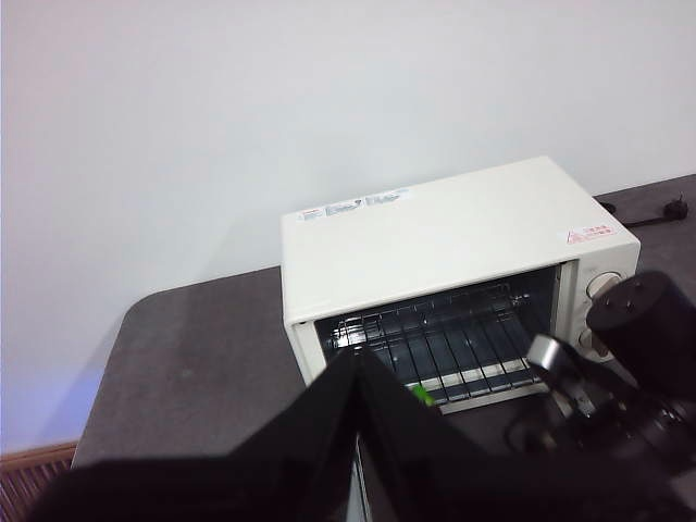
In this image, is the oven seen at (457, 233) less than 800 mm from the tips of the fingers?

yes

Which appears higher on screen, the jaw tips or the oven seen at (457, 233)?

the oven seen at (457, 233)

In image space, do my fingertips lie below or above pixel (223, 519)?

above

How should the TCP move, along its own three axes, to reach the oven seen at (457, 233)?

110 mm to the right, 90 mm down, 416 mm forward

